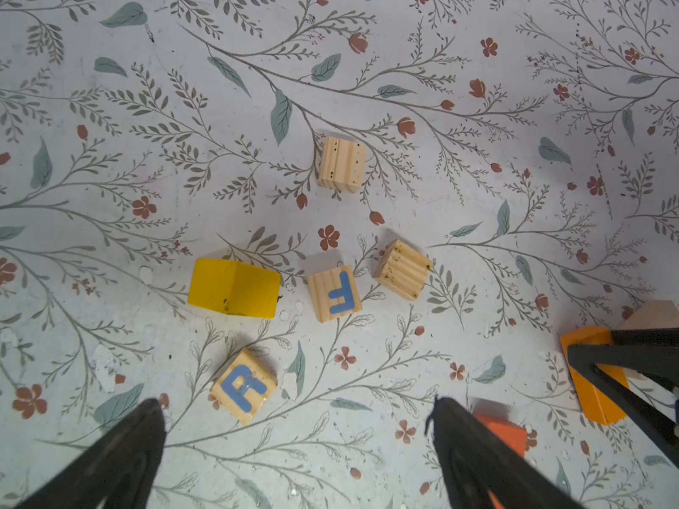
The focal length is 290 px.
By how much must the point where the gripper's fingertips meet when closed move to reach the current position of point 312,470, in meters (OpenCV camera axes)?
(-0.005, 0.082, 0.094)

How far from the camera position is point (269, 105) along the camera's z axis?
0.208 m

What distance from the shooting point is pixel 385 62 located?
0.237 meters

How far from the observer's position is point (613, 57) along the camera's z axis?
0.975 ft

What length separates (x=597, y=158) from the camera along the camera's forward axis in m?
0.278

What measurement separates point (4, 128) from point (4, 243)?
7.3 cm

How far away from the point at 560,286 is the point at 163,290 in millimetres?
298

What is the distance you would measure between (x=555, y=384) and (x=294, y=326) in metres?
0.203

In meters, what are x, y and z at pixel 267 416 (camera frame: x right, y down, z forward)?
(-0.048, 0.099, 0.184)

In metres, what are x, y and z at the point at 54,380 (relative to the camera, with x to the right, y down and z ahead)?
(-0.173, 0.072, 0.153)

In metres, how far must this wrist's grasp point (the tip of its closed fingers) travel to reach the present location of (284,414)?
0.108

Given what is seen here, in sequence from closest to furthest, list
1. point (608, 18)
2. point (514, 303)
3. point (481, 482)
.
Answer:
point (481, 482) → point (514, 303) → point (608, 18)

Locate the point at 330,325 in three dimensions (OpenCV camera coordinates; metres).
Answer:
(-0.008, 0.047, 0.202)

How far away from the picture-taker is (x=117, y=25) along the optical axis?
186mm

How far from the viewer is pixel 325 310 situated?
0.188 metres

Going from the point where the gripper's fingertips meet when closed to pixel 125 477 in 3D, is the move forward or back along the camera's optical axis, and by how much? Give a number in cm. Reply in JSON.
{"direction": "back", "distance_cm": 2.5}

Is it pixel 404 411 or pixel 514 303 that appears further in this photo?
pixel 514 303

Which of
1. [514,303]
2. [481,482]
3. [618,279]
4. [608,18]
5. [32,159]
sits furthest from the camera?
[608,18]

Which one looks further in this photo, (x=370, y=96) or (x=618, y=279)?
(x=618, y=279)

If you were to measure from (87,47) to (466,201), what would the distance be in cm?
29.9

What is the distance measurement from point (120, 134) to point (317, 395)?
21.5 cm

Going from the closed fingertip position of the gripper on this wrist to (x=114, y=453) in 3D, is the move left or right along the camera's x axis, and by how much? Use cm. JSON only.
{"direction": "left", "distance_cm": 4.2}

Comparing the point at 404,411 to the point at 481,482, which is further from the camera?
the point at 404,411

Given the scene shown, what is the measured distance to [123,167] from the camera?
176 millimetres

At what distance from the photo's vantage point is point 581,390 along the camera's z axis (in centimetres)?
24.0

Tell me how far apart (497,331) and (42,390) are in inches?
12.09

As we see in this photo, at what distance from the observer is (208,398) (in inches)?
6.91
